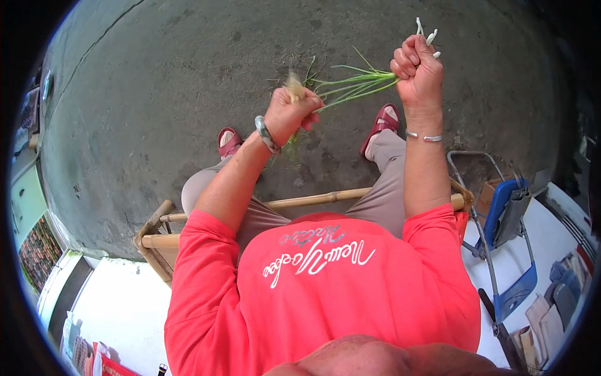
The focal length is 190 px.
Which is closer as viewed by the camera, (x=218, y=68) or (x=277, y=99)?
(x=277, y=99)

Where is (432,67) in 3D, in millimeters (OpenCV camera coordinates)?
(170, -160, 171)

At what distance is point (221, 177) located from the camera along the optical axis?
0.28 m

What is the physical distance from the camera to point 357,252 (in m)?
0.24

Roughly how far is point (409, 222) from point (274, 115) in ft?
0.95

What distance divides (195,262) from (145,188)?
90.1cm

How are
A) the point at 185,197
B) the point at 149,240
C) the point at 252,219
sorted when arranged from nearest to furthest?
the point at 185,197
the point at 252,219
the point at 149,240

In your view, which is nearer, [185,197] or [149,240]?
[185,197]

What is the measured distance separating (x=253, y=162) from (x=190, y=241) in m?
0.16

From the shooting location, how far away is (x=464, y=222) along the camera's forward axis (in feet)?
1.70

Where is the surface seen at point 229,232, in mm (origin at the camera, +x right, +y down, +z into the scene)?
(-117, 72, 299)

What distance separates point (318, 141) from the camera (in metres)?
0.73

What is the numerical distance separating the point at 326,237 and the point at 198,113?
27.39 inches

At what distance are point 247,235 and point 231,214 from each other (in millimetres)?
103

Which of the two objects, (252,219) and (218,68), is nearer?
(252,219)

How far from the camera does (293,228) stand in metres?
0.28

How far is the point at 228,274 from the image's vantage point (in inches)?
9.52

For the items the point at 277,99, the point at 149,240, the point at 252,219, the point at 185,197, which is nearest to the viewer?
the point at 277,99

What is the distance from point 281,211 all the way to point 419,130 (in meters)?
0.72

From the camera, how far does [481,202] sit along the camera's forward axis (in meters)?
0.86

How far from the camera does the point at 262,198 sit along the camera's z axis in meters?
0.84

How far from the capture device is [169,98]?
612 millimetres

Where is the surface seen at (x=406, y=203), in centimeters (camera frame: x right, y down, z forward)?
(19.0, 2.7, 30.9)
